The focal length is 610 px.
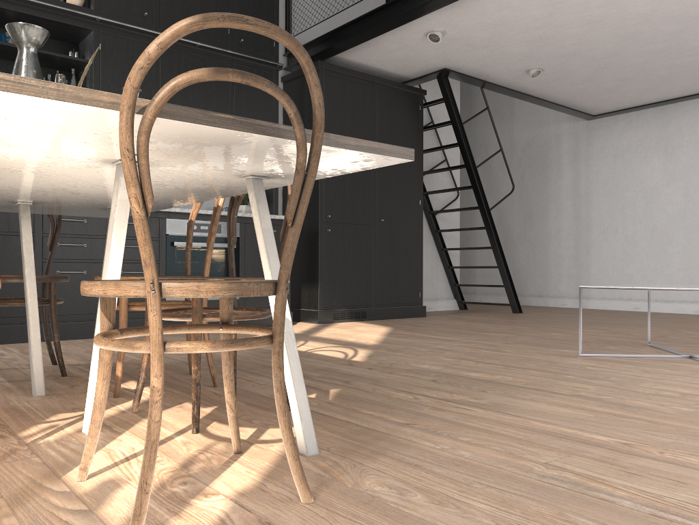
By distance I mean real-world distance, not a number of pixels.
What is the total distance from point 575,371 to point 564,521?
6.10 feet

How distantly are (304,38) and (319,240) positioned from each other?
2.17 metres

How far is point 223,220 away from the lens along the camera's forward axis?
4.87m

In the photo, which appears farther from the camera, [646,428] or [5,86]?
[646,428]

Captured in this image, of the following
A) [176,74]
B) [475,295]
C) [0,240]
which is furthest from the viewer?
[475,295]

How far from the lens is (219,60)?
507cm

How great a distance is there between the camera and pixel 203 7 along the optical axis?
4978mm

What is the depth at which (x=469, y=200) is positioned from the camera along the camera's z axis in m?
9.41

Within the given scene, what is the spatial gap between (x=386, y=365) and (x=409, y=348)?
71 centimetres

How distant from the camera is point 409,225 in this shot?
619 cm

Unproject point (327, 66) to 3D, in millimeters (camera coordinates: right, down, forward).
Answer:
(-196, -1827, 5507)

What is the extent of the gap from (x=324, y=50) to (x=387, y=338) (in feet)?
8.96

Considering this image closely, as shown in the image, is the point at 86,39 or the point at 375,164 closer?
the point at 375,164

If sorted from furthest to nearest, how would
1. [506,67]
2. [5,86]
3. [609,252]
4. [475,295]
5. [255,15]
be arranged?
1. [475,295]
2. [609,252]
3. [506,67]
4. [255,15]
5. [5,86]

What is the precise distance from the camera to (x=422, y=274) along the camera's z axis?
248 inches

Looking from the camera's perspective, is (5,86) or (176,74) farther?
(176,74)

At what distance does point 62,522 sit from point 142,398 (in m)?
1.12

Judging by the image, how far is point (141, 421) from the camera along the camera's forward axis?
190cm

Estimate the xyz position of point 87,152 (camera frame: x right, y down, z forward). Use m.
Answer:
(-0.62, -0.27, 1.43)

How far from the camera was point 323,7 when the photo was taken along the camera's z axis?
20.6ft

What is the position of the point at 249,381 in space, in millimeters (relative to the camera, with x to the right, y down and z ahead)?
(-427, 486, 2584)

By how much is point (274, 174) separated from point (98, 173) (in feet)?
1.66

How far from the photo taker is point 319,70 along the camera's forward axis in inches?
216
